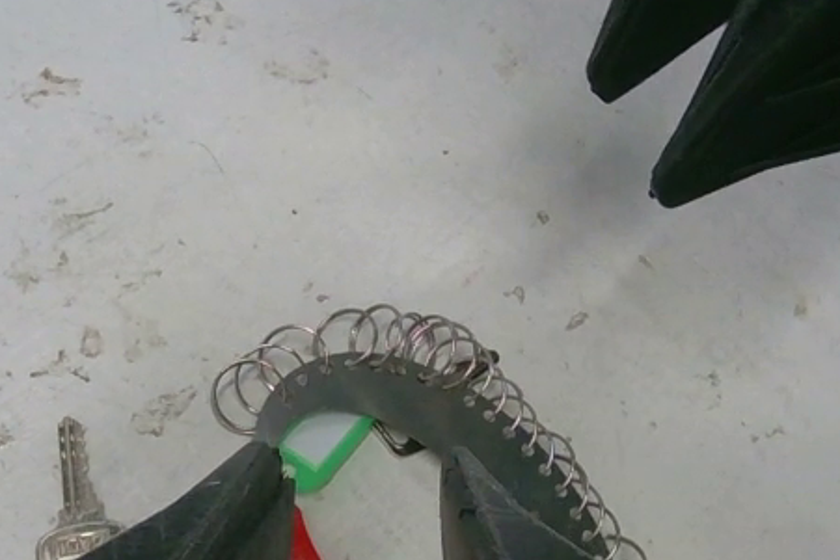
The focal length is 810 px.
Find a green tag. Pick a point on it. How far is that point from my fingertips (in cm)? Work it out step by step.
Where the fingertips would meet: pixel (358, 460), depth ≈ 14.9 cm
Green tag: pixel (323, 441), depth ≈ 25.4 cm
Ahead = object depth - fingertip depth = 25.4 - 14.9 = 10.5 cm
Right of the fingertips ≈ -1.5 cm
Down from the fingertips ≈ 0.6 cm
Straight-line distance = √(ahead² + right² + down²) = √(10.5² + (-1.5)² + 0.6²) = 10.6 cm
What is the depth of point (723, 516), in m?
0.27
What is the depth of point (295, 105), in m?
0.31
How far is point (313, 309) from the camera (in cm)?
27.4
